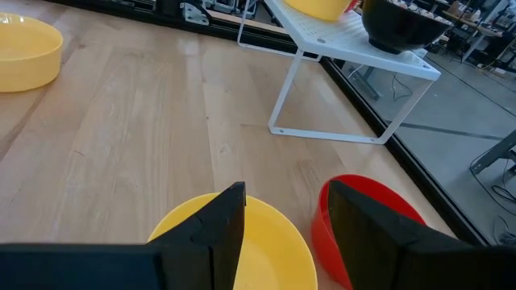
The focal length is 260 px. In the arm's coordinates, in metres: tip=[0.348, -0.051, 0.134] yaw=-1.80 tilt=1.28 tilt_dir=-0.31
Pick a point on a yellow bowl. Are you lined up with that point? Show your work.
Yellow bowl: pixel (31, 39)
Going straight down, the gripper lands: below the picture
Offset right in the picture ~ -0.290 m
Offset up in the picture ~ 0.270 m
Picture right, in the arm's axes = (cos(yaw), sin(yaw)) = (cos(-1.80), sin(-1.80)) = (-0.227, -0.974)
Picture up, in the arm's axes = (-sin(yaw), cos(yaw)) = (0.974, -0.227)
Move = offset right * picture right + offset up * picture up = -0.290 * (-0.227, -0.974) + 0.270 * (0.974, -0.227) = (0.329, 0.221) m
Target = tip + move = (0.348, -0.051) + (0.329, 0.221) = (0.677, 0.170) m
Distance to move = sqrt(0.329**2 + 0.221**2) = 0.396 m
Lined up (within 0.02 m)? 0.396 >= 0.02, so no
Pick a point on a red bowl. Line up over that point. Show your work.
Red bowl: pixel (366, 185)
Going straight down, the gripper lands: below the picture
Offset right in the picture ~ 0.137 m
Offset up in the picture ~ 0.126 m
Picture right, in the arm's axes = (cos(yaw), sin(yaw)) = (cos(-1.80), sin(-1.80)) = (-0.227, -0.974)
Picture up, in the arm's axes = (-sin(yaw), cos(yaw)) = (0.974, -0.227)
Move = offset right * picture right + offset up * picture up = 0.137 * (-0.227, -0.974) + 0.126 * (0.974, -0.227) = (0.092, -0.162) m
Target = tip + move = (0.348, -0.051) + (0.092, -0.162) = (0.440, -0.213) m
Distance to move = sqrt(0.092**2 + (-0.162)**2) = 0.186 m
Lined up before moving (within 0.02 m)? 0.186 >= 0.02, so no
